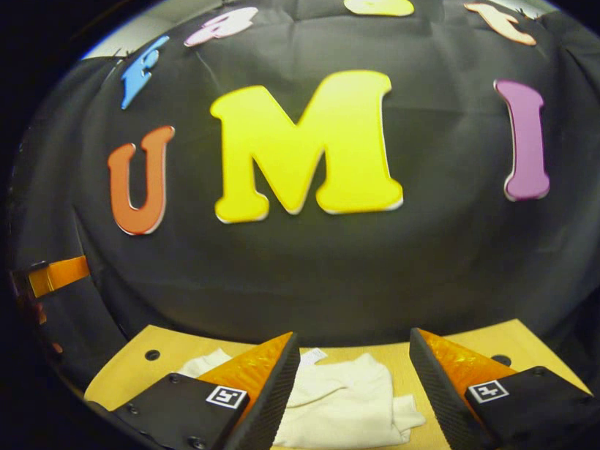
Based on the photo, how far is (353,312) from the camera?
0.458 metres

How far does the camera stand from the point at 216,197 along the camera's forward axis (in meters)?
0.473

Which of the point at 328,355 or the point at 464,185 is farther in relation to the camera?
the point at 328,355

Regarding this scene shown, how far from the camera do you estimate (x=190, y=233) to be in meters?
0.503

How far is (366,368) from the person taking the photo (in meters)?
0.386

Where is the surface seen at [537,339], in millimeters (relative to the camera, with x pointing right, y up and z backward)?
(535, -311, -266)

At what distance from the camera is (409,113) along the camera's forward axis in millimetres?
353

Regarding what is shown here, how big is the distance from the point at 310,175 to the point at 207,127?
273mm

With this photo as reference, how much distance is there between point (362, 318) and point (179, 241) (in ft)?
1.522

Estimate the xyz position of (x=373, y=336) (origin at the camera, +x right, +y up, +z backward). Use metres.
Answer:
(0.157, -0.293, -0.465)

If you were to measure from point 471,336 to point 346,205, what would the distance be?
0.465 metres

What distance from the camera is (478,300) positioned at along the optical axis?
38.9 cm

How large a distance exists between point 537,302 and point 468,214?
15.21 inches

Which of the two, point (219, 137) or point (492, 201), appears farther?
point (219, 137)

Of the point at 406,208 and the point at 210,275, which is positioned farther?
the point at 210,275

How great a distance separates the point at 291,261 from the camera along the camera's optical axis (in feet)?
1.516

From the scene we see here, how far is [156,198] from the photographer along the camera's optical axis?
508 mm
